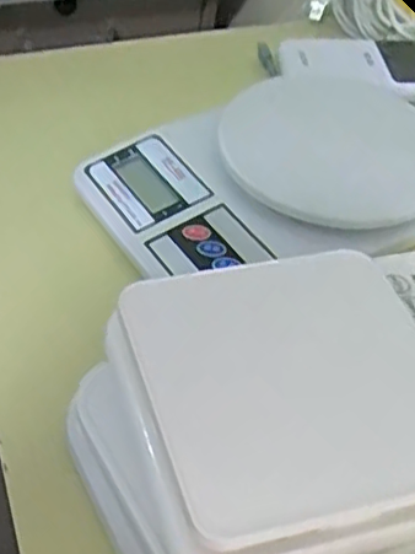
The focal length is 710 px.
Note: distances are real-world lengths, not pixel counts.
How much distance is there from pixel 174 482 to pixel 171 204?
0.215m

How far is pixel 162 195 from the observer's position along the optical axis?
441 mm

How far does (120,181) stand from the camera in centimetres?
45.2

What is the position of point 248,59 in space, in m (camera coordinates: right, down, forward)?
(0.031, -0.175, 0.602)

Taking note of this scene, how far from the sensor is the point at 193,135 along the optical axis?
46.6cm

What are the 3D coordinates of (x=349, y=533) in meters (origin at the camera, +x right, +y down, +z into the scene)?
(0.052, 0.094, 0.258)

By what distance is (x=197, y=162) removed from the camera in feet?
1.485

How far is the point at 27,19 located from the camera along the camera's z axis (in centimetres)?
73.4

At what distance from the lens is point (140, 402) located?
0.283 metres

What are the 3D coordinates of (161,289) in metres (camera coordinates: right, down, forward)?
(-0.021, 0.006, 0.310)

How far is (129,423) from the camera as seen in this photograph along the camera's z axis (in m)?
0.287

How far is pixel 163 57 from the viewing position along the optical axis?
0.597m

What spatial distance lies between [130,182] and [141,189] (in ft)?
0.039

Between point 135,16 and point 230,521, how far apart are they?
2.139 feet

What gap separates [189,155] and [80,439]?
0.699 ft

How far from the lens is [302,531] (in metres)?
0.249

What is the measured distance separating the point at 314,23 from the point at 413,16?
8.9 centimetres
